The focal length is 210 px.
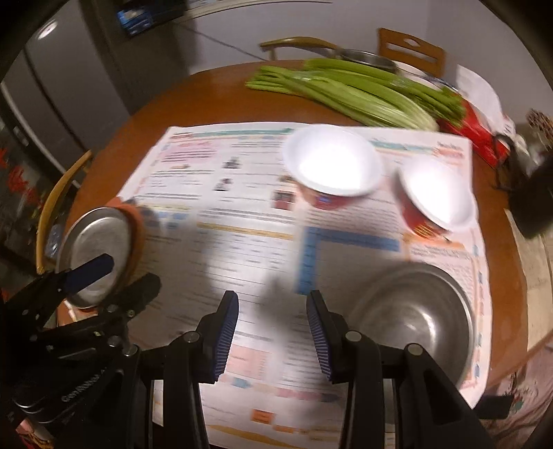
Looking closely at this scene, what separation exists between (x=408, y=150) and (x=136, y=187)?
434 mm

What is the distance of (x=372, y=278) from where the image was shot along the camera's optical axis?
190 millimetres

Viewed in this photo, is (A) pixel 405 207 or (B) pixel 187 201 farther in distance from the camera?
(B) pixel 187 201

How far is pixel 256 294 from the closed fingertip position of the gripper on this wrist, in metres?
0.070

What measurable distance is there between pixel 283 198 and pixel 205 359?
19.9 centimetres

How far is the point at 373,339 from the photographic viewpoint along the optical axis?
16.3cm

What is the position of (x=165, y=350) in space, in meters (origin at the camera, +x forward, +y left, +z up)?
(0.066, 0.042, -0.042)

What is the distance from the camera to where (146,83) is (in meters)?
0.665

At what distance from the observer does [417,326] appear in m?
0.163

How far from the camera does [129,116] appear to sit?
25.23 inches

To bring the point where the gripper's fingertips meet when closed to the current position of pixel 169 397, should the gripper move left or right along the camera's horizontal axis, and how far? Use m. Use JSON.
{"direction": "left", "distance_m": 0.033}

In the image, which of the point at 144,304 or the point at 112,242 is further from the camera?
the point at 112,242

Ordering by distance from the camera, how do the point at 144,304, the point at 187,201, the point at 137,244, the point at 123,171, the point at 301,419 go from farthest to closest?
the point at 123,171, the point at 187,201, the point at 137,244, the point at 301,419, the point at 144,304

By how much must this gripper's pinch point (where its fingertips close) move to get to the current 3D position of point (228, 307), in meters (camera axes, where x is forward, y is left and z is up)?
(-0.028, 0.024, 0.003)

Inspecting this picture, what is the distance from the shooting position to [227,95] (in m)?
0.391

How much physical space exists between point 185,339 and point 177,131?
1.303ft

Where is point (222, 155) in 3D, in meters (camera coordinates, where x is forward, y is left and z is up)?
(0.288, 0.076, 0.127)

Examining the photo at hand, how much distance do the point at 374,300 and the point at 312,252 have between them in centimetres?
8.0

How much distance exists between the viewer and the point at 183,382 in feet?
0.173

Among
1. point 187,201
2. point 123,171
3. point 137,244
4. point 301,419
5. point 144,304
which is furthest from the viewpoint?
point 123,171

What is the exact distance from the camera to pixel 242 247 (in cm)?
21.8

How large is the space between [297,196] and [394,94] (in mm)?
244

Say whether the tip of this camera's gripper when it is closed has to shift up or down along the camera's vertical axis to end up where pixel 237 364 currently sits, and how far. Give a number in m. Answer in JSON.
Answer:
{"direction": "down", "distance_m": 0.076}

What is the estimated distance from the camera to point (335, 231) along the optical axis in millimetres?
216

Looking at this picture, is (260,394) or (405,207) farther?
(405,207)

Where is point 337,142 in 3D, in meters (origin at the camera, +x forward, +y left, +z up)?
(0.218, -0.074, 0.114)

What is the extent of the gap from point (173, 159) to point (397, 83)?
0.429 meters
